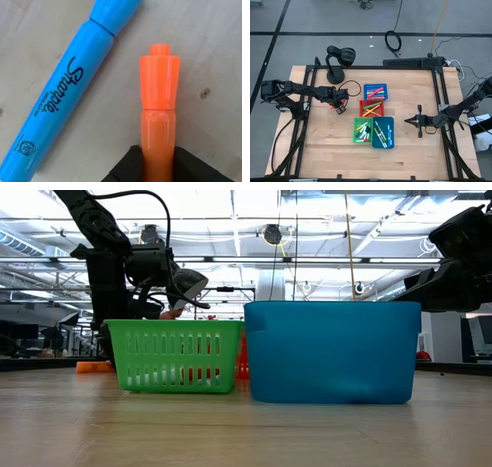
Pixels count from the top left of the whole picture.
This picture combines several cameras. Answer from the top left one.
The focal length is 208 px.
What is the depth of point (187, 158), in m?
0.088
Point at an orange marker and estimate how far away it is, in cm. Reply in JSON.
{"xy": [158, 84], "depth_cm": 8.0}
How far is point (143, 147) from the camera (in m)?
0.087
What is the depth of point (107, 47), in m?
0.087
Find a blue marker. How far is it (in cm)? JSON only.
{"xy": [64, 90], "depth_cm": 8.6}
